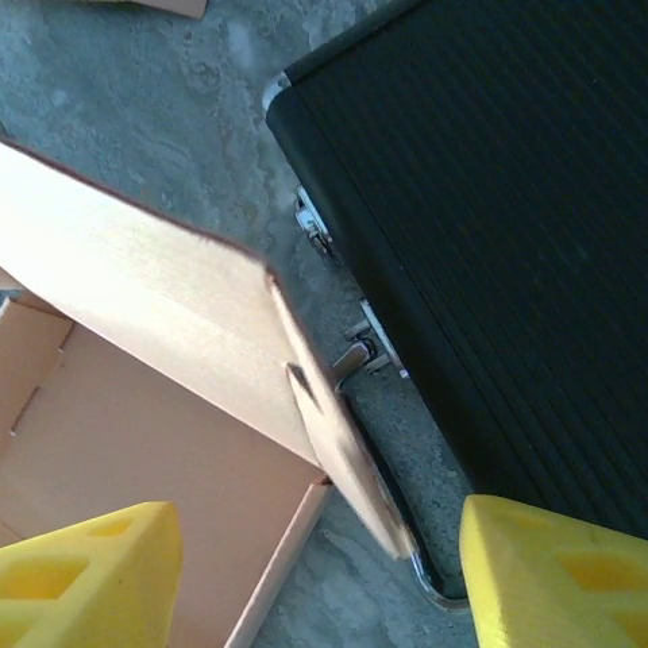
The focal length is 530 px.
Seen from the wrist camera, the box at (45, 451) is offset from the fingertips by 124mm to the left.
The gripper's remaining advance to be level with the box at (45, 451) is 123mm.
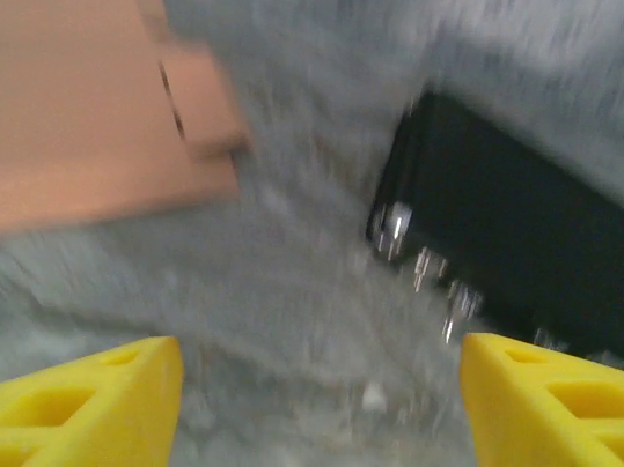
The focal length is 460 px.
Seen from the wrist camera, the black case at (531, 246) is offset from the fingertips by 195mm to the right.
The gripper's remaining advance to be level with the black case at (531, 246) is 283mm.
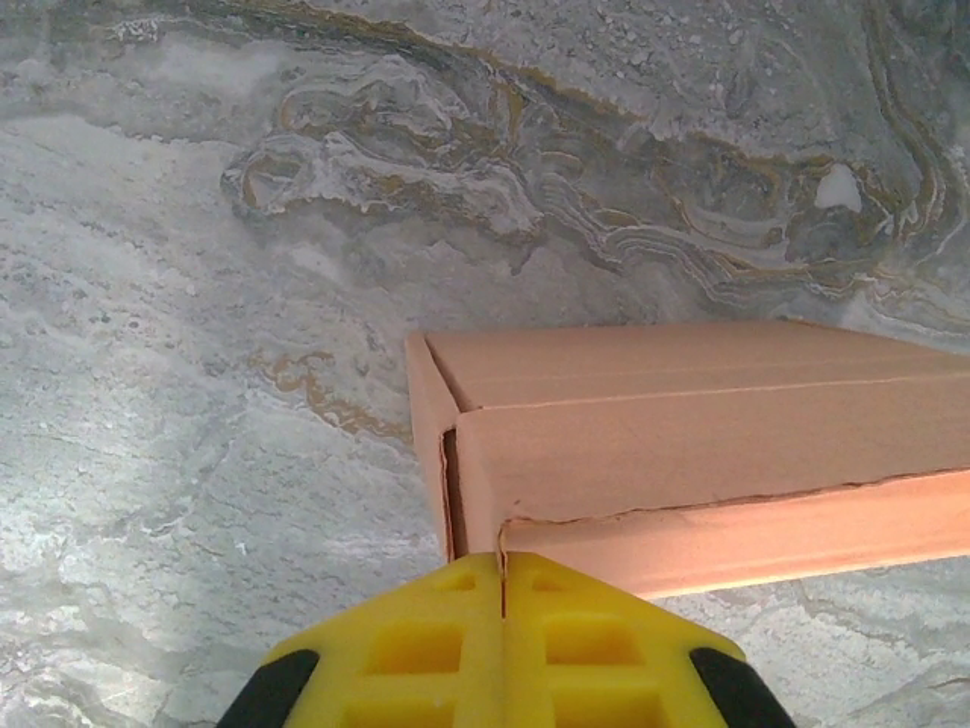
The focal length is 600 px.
Seen from the wrist camera, the box at (625, 501) is offset from the fingertips by 19mm to the right.
The gripper's remaining advance to be level with the box at (625, 501) is 6mm.
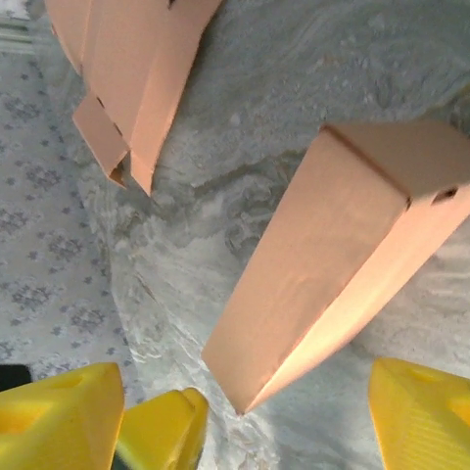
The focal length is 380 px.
Seen from the wrist camera, the box at (376, 195) is offset from the fingertips by 41mm to the right.
The gripper's remaining advance to be level with the box at (376, 195) is 43mm.
